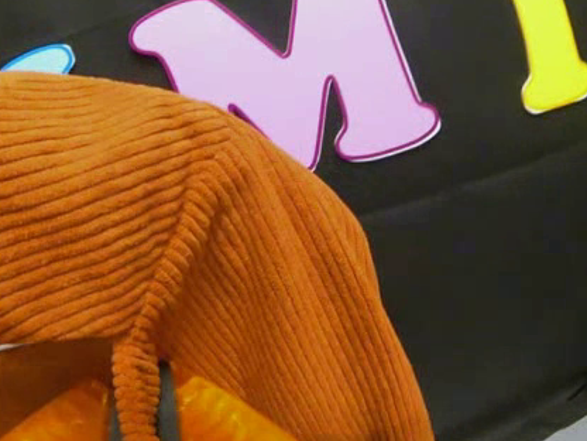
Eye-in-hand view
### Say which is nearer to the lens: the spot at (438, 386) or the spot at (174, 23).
spot at (174, 23)

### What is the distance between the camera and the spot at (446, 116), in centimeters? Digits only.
58.4

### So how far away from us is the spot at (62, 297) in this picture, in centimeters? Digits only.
9.3

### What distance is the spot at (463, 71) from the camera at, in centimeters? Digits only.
56.6

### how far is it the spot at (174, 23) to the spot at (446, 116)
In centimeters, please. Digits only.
38.8

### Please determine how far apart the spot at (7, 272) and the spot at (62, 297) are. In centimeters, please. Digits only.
1.5

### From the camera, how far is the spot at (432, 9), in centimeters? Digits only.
53.2

